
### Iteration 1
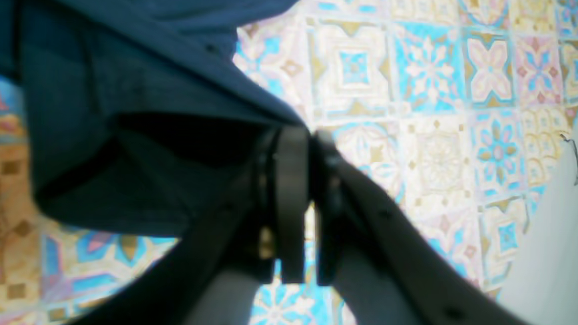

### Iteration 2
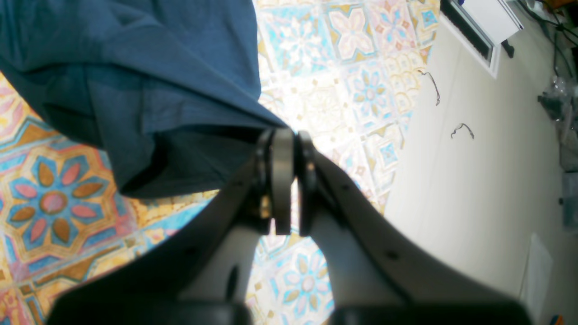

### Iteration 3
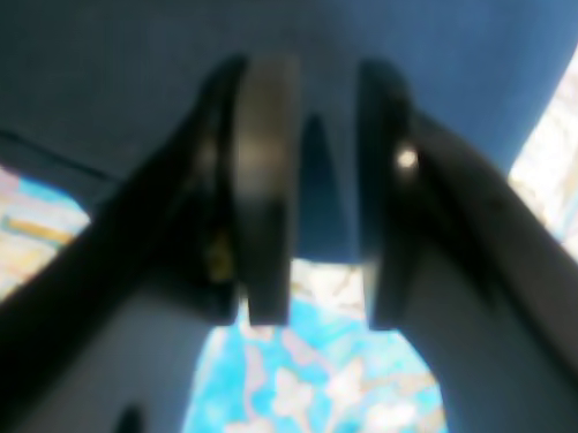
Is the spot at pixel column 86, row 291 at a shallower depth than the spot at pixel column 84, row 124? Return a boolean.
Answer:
True
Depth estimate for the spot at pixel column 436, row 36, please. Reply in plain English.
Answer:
From the lens, the spot at pixel column 436, row 36 is about 18.6 centimeters away.
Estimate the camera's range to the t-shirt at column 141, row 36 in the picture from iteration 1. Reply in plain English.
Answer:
Relative to the camera, the t-shirt at column 141, row 36 in the picture from iteration 1 sits at a depth of 20.0 centimeters.
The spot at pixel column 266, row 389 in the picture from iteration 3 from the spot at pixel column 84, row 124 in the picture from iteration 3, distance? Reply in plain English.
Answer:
The vector from the spot at pixel column 266, row 389 in the picture from iteration 3 to the spot at pixel column 84, row 124 in the picture from iteration 3 has a length of 9.9 centimeters.
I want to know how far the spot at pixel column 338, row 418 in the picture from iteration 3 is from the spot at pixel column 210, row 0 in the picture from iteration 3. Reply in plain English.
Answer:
The spot at pixel column 210, row 0 in the picture from iteration 3 lies at a distance from the spot at pixel column 338, row 418 in the picture from iteration 3 of about 13.5 centimeters.
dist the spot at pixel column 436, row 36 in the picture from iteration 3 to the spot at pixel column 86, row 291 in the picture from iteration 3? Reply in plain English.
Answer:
The straight-line distance between the spot at pixel column 436, row 36 in the picture from iteration 3 and the spot at pixel column 86, row 291 in the picture from iteration 3 is 14.8 centimeters.
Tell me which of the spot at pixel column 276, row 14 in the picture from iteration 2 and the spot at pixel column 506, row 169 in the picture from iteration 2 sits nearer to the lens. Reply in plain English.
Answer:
In the comparison between the spot at pixel column 276, row 14 in the picture from iteration 2 and the spot at pixel column 506, row 169 in the picture from iteration 2, the closer to the camera is the spot at pixel column 276, row 14 in the picture from iteration 2.
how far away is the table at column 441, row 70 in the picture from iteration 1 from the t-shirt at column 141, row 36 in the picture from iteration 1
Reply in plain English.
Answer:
The actual distance between the t-shirt at column 141, row 36 in the picture from iteration 1 and the table at column 441, row 70 in the picture from iteration 1 is close to 27.8 centimeters.
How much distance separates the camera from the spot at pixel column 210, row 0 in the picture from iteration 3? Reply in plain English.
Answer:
The distance from the camera to the spot at pixel column 210, row 0 in the picture from iteration 3 is 17.8 centimeters.
